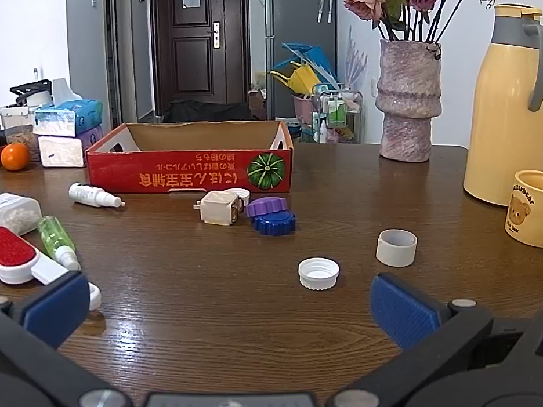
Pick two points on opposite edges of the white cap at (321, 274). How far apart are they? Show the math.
Physical size ≈ 4.1 cm
Edges: (298, 274), (339, 274)
Apparent size = 339 − 298 = 41 px
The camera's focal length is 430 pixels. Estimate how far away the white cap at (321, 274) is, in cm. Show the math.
Distance = focal length × physical size ÷ apparent size = 430 × 4.1 ÷ 41 = 43.0 cm
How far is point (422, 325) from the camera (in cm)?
9.6
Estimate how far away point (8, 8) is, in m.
2.793
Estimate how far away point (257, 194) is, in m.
0.668
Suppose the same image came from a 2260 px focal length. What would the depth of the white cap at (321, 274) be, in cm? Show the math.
Distance = focal length × physical size ÷ apparent size = 2260 × 4.1 ÷ 41 = 226.0 cm
